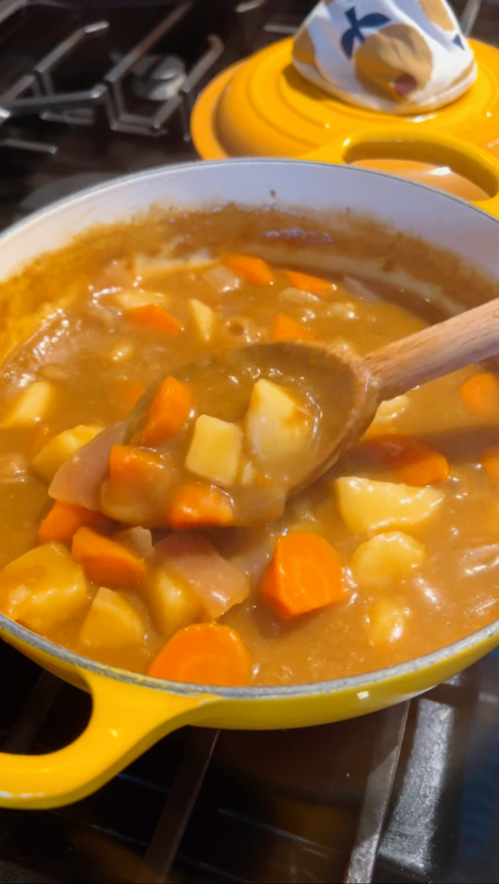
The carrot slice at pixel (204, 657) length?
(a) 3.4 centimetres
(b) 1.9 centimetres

(a)

